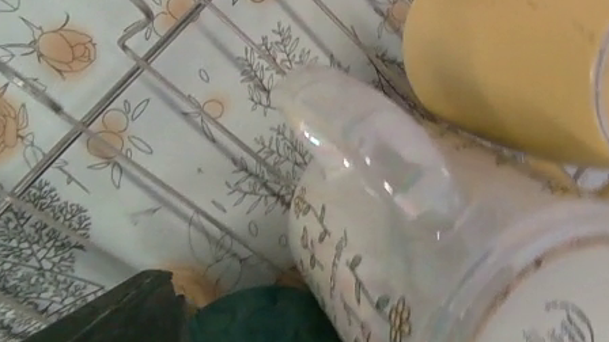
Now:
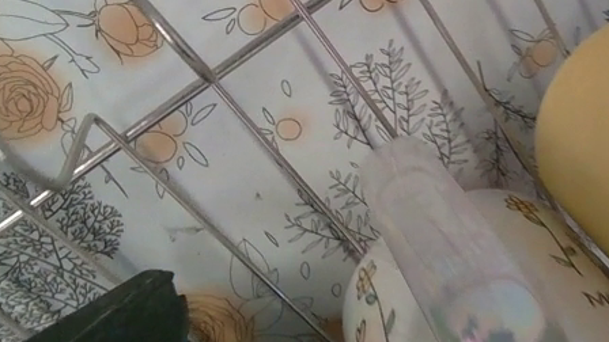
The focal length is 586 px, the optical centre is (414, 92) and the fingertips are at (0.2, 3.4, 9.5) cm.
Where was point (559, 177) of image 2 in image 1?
[427, 87]
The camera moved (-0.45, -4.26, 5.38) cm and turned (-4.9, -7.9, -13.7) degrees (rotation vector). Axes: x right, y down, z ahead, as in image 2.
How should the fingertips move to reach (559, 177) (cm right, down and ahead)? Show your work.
Match in image 1: (427, 87)
Lens distortion: small
Corrected for the turn = (427, 87) rotated by (4.9, 7.9, 13.7) degrees = (515, 50)
Shift in y = 50 - 177 = -127 px
Pixels from centre = 50 - 92 = -42 px
Depth = (focal length · move down - pixels from centre · move ahead) / shift = (586 · (-4.26) - (-42) · 5.38) / (-127) = (-2496.36 - (-225.96)) / (-127) = -2270.4 / (-127) = 17.9 cm
Right of the camera = (x - centre x) · depth / focal length = (559 - 414) · 17.9 / 586 = 4.4 cm
Down from the camera = (y - centre y) · depth / focal length = (177 - 92) · 17.9 / 586 = 2.6 cm
Offset = (right, down, depth) - fingertips = (4.4, 2.6, 17.9) - (0.2, 3.4, 9.5) = (4.2, -0.8, 8.4) cm
Between the fingers? no
